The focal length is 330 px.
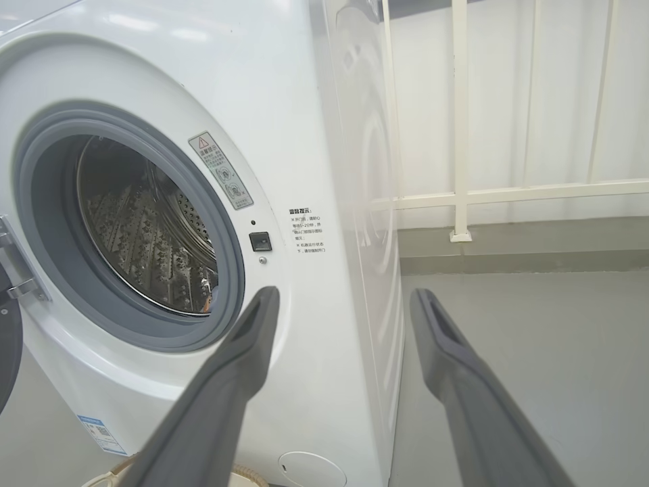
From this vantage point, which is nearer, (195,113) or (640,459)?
(195,113)

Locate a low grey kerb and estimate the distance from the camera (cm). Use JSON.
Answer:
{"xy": [579, 244], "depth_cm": 100.6}

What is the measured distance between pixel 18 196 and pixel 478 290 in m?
1.07

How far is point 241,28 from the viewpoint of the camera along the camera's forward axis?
0.888ft

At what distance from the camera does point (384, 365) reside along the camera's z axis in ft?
1.70

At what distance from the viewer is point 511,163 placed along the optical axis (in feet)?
3.61

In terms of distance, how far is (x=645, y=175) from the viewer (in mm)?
992

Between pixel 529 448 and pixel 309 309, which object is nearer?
pixel 529 448

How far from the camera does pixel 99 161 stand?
0.52 metres

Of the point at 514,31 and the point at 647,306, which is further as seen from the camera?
the point at 514,31

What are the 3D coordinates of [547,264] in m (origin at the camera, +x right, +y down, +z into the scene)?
(0.704, 0.067, 1.013)

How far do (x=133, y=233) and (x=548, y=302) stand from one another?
3.351 ft

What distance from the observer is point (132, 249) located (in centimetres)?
58.0

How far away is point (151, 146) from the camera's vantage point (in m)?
0.35

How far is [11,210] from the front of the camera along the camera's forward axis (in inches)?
17.99

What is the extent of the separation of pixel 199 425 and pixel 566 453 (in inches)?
27.25

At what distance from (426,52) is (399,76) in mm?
103

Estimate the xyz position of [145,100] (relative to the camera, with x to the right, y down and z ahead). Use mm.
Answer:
(-176, -140, 336)
